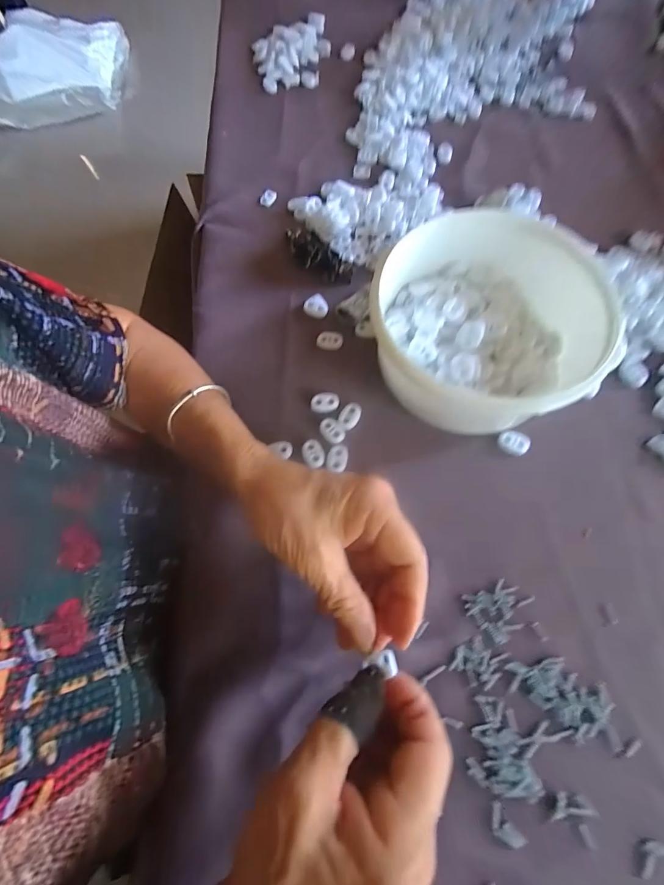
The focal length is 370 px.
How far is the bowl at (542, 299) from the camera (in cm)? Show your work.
Edges: (370, 320), (624, 320)
Real size ≈ 19.3 cm
Size in pixels = 624 − 370 = 254 px
Depth = focal length × real size ÷ size in pixels = 370 × 19.3 ÷ 254 = 28.1 cm
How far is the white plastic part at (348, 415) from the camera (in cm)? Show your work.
Edges: (340, 425), (360, 406)
Real size ≈ 2.2 cm
Size in pixels = √((360 − 340)² + (425 − 406)²) = 28 px
Depth = focal length × real size ÷ size in pixels = 370 × 2.2 ÷ 28 = 29.1 cm
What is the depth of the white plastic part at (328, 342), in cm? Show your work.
Edges: (316, 340), (343, 340)
Real size ≈ 2.4 cm
Size in pixels = 343 − 316 = 27 px
Depth = focal length × real size ÷ size in pixels = 370 × 2.4 ÷ 27 = 32.9 cm
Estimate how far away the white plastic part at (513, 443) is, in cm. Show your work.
Edges: (496, 443), (531, 443)
Real size ≈ 2.7 cm
Size in pixels = 531 − 496 = 35 px
Depth = focal length × real size ÷ size in pixels = 370 × 2.7 ÷ 35 = 28.5 cm
